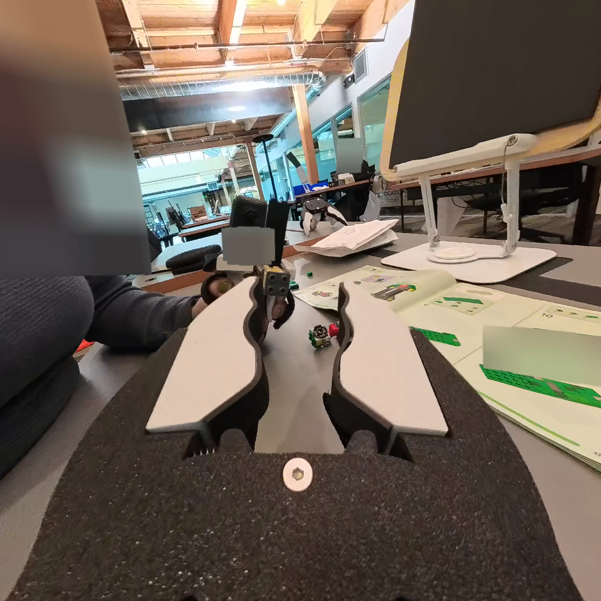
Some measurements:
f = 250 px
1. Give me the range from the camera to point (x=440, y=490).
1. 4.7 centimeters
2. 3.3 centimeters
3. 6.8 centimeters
1
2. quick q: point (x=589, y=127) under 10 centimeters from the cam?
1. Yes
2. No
2
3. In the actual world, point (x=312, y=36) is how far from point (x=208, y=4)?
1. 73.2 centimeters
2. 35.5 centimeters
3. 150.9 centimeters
3
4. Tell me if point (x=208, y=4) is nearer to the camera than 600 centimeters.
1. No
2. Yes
2
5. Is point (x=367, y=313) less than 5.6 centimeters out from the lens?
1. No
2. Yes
1
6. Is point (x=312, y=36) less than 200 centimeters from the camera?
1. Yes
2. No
2
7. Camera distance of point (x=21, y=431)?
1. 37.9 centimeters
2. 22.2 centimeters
2
